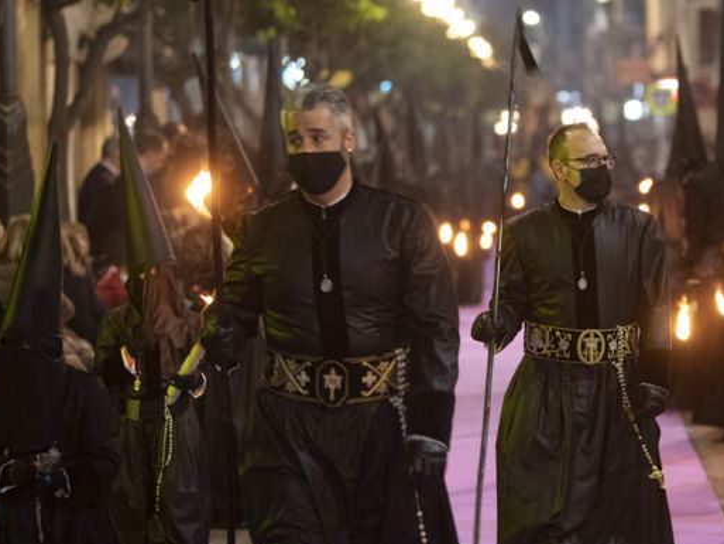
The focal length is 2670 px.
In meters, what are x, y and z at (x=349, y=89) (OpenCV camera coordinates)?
(-0.28, -4.08, 60.05)

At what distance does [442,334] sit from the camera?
8167 mm

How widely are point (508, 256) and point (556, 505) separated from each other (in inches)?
39.0

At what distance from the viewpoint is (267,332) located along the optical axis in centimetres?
840

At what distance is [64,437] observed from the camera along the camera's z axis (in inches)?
351

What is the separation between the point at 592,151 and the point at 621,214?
27cm

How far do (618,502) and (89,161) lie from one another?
31.4m

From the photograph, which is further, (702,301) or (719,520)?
(702,301)

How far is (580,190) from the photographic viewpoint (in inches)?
404

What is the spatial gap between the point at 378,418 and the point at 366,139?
5382cm

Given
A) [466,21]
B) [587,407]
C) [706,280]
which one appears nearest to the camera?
[587,407]

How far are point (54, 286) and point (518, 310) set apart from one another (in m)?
2.29

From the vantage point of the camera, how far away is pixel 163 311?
11.1 m

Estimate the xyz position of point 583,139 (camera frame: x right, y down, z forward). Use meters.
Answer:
(0.86, -0.51, 10.31)

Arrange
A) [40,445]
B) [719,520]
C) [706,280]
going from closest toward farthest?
1. [40,445]
2. [719,520]
3. [706,280]

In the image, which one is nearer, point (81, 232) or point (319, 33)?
point (81, 232)

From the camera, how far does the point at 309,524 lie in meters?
8.14

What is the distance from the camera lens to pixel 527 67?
10090 mm

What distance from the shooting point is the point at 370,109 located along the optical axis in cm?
5666

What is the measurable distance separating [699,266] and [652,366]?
8.29 m

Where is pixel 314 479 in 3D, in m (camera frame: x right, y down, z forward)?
(-0.15, 0.64, 8.17)

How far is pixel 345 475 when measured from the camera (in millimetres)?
8191

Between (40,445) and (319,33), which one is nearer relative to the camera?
(40,445)
